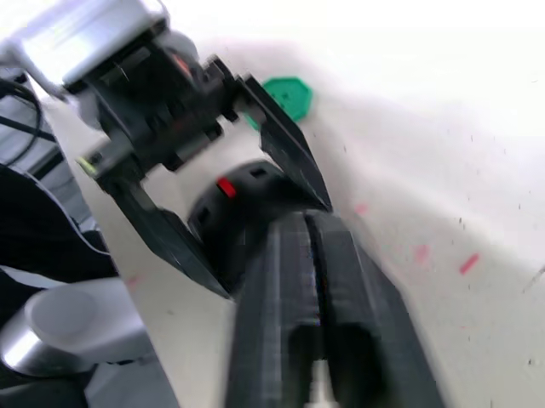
<question>Depth order question: does point (527, 353) come after point (278, 138) going away from the camera? Format: JSON</question>
<answer>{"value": false}</answer>
<question>camera to point (423, 161) distance pls
Answer in centimetres. Format: JSON</question>
<answer>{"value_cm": 16.7}</answer>
<question>Say the depth of point (471, 350). Answer in centimetres. Format: JSON</question>
<answer>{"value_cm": 12.1}</answer>
<question>how far away is point (286, 144) from the camera in this shot
Answer in centimetres. Format: JSON</question>
<answer>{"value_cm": 15.7}</answer>
<question>How distant is point (141, 99) from point (103, 236), in centimetres? Format: JSON</question>
<answer>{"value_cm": 10.8}</answer>
